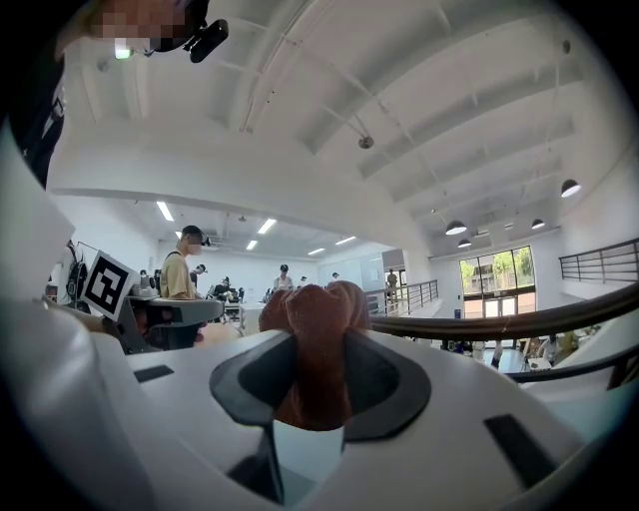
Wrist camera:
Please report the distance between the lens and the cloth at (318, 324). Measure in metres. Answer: 0.08 m
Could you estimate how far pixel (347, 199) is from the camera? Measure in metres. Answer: 3.01 m
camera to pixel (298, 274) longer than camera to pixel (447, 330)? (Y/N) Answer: Y
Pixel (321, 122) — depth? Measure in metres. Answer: 2.07 m
